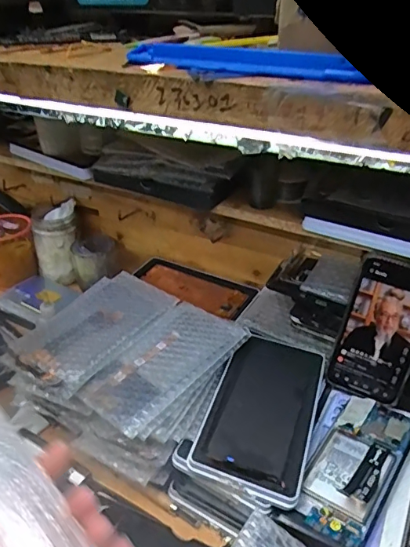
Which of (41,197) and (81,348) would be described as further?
(41,197)

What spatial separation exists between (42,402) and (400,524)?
35.9 centimetres

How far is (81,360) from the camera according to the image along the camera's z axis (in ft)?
1.508

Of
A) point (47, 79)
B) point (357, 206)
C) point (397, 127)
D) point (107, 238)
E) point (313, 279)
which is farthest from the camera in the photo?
point (107, 238)

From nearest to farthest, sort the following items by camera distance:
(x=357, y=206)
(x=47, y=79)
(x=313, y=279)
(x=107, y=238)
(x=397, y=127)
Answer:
(x=397, y=127) < (x=47, y=79) < (x=357, y=206) < (x=313, y=279) < (x=107, y=238)

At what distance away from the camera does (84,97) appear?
224 millimetres

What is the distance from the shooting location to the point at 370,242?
46.6cm

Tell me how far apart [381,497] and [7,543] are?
0.309m

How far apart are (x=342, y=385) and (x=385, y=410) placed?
0.049 meters

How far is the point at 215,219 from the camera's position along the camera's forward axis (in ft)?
2.086

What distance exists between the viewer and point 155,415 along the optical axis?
1.417 ft

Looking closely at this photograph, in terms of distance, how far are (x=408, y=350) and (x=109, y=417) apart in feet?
0.982

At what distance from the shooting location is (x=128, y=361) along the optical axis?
19.12 inches

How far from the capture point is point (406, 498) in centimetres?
42.1

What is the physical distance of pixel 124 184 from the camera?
0.615 meters

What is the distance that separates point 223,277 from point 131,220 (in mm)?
168

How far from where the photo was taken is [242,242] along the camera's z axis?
63.7 centimetres

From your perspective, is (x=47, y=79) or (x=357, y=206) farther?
(x=357, y=206)

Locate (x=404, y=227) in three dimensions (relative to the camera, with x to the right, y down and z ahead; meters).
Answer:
(0.184, -0.043, 0.443)

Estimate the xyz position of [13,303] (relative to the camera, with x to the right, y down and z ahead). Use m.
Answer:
(-0.292, 0.045, 0.708)

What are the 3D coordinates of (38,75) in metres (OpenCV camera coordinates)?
(-0.082, -0.096, 0.229)

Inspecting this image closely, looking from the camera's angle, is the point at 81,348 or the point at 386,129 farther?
the point at 81,348

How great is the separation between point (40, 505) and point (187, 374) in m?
0.229
